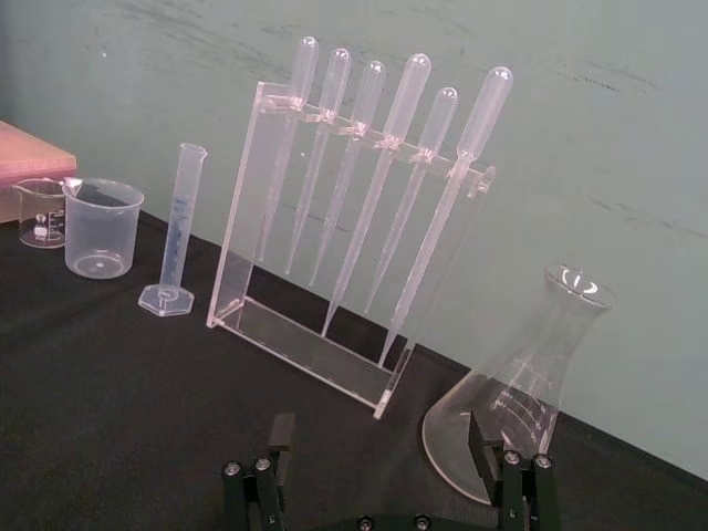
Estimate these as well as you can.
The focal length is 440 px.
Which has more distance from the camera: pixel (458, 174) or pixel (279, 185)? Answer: Pixel (279, 185).
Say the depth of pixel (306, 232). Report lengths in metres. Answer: About 0.658 metres.
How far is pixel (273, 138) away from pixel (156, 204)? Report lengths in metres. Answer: About 0.609 metres.
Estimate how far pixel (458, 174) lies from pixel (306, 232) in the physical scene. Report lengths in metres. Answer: About 0.419 metres.
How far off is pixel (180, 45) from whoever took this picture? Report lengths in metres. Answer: About 0.689 metres.
